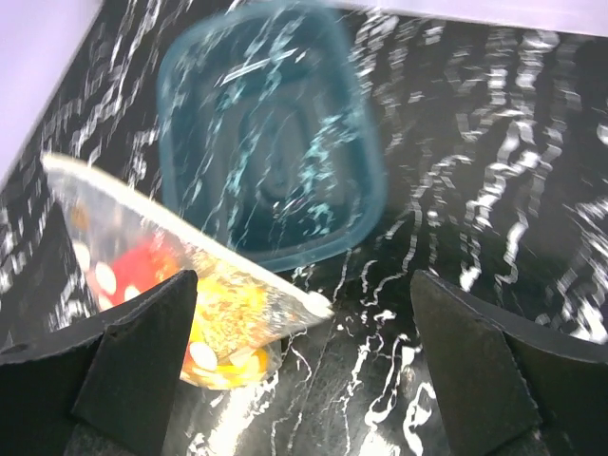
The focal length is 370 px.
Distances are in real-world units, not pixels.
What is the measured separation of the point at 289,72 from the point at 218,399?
0.451 metres

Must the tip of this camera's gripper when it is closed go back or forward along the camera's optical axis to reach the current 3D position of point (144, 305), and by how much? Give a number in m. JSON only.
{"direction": "back", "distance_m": 0.044}

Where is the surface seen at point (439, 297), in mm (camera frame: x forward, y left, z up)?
(121, -43, -22)

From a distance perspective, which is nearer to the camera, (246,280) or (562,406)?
(562,406)

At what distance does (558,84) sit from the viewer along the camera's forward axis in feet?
1.490

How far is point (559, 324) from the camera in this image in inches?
15.14

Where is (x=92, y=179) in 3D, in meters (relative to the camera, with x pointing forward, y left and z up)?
(0.302, 0.176, 0.043)

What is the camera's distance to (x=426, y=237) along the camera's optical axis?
438mm

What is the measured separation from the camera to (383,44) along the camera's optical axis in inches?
20.59

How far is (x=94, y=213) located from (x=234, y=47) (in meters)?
0.383

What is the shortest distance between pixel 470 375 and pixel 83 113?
69.8 centimetres

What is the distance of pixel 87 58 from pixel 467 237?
0.682 m

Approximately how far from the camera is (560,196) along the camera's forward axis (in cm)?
41.8

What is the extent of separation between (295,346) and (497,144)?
0.343 m

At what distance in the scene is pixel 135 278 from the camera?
322mm

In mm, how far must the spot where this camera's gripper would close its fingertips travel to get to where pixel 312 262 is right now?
310

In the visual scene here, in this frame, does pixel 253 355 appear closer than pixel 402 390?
Yes

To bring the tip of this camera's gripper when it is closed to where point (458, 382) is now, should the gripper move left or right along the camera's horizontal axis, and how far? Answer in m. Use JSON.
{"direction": "right", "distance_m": 0.045}

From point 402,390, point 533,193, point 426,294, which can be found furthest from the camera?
point 533,193

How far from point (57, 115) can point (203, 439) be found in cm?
56.4

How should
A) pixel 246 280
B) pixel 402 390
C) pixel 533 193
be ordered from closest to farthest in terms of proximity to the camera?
1. pixel 246 280
2. pixel 402 390
3. pixel 533 193

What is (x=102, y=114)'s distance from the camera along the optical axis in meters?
0.598

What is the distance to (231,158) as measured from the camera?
0.523 metres

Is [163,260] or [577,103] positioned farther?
[577,103]

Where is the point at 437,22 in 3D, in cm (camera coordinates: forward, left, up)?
(51.5, -18.1, 29.3)

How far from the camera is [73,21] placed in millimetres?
668

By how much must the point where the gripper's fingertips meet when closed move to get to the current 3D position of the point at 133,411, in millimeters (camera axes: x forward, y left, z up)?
(-54, 44, -27)
